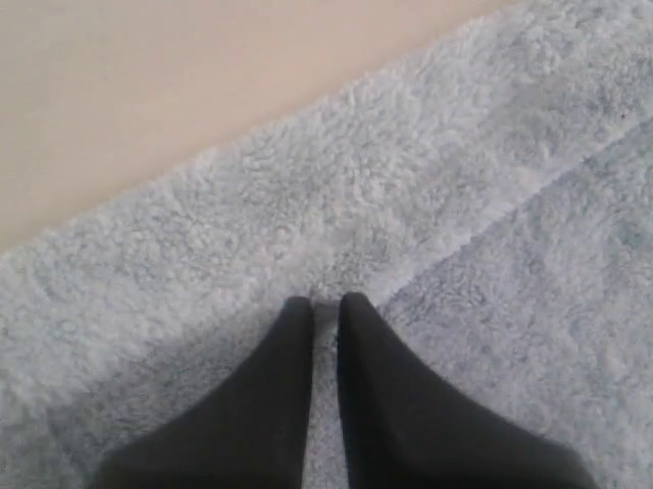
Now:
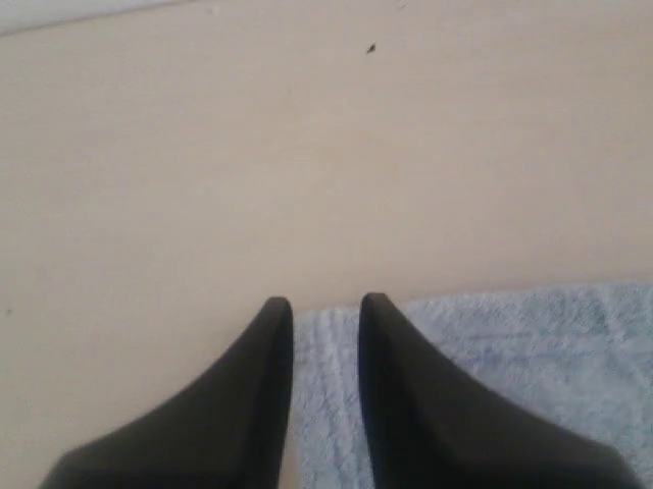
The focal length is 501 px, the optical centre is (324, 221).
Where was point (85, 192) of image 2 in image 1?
out of view
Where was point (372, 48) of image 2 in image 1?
out of view
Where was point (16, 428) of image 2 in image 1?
out of view
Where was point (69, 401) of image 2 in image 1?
out of view
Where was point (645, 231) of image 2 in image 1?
out of view
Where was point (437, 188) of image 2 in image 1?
out of view
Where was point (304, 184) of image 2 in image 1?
out of view
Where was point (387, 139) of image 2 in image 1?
out of view
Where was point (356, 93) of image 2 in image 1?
out of view
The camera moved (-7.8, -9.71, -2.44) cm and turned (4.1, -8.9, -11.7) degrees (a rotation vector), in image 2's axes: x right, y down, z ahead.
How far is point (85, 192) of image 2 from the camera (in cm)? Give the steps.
Match in image 1: out of view, so can't triangulate
Estimated depth: about 23.8 cm
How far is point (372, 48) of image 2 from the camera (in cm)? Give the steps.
Match in image 1: out of view, so can't triangulate
Estimated depth: about 23.1 cm
